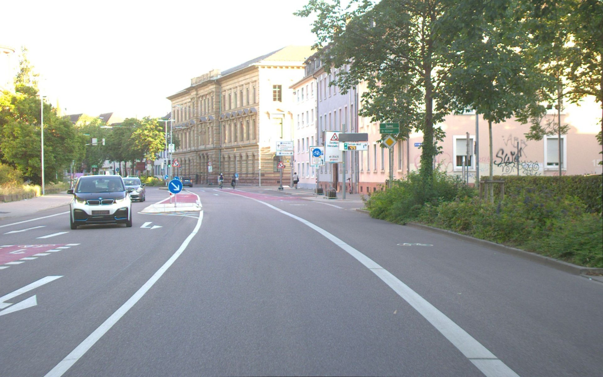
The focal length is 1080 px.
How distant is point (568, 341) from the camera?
33.1 feet

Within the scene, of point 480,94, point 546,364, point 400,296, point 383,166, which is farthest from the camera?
point 383,166

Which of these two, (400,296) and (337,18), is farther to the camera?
(337,18)

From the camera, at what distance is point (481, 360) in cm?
892

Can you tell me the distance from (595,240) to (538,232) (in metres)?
3.88

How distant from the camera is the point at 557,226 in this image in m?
20.6

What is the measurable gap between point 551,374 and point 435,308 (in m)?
4.09

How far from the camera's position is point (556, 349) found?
31.2 ft

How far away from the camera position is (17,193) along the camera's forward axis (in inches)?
2372

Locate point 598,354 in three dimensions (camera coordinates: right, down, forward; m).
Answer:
(2.58, 1.46, 9.28)

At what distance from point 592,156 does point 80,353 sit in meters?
59.5

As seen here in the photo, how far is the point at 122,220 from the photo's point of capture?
104 ft

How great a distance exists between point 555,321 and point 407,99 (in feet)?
110

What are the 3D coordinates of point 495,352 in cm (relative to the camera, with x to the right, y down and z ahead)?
(169, 144, 929)

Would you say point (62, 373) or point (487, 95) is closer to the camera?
point (62, 373)

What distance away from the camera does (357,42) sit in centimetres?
3556

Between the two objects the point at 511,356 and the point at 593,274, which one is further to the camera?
the point at 593,274

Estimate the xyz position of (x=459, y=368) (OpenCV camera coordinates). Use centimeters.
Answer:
(128, 146, 861)

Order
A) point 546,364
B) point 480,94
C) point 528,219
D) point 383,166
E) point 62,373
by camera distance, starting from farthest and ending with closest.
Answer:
point 383,166, point 480,94, point 528,219, point 546,364, point 62,373

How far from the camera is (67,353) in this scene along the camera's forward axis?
9.29 metres

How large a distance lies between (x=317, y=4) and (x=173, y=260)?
57.3ft

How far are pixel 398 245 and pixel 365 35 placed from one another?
1321 centimetres

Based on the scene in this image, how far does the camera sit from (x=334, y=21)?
113ft
